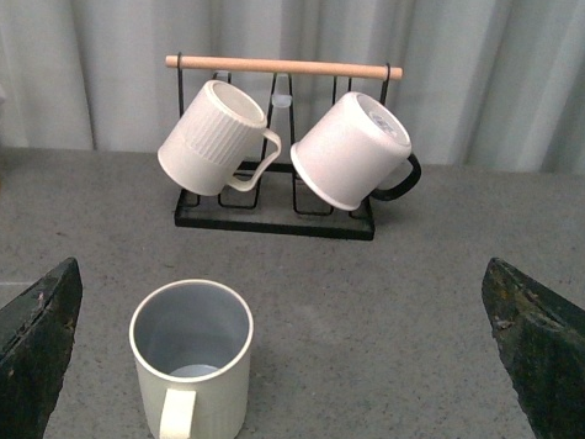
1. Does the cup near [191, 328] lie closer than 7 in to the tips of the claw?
Nope
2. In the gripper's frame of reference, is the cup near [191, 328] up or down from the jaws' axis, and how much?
9.1 in down
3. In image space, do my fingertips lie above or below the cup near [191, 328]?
Above
